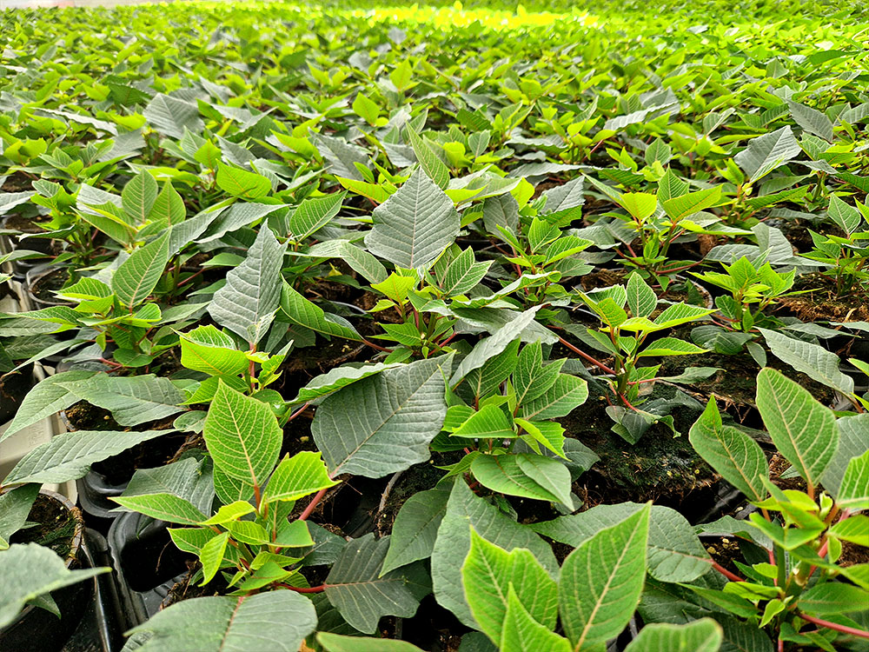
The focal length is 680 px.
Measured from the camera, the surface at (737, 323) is 59.4 cm away.
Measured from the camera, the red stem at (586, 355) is 55.0 cm away.
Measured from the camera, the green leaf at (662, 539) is 38.9 cm away.
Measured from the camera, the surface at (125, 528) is 51.1 cm away.
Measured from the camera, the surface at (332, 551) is 42.9 cm away.
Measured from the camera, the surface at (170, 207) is 66.7 cm away.
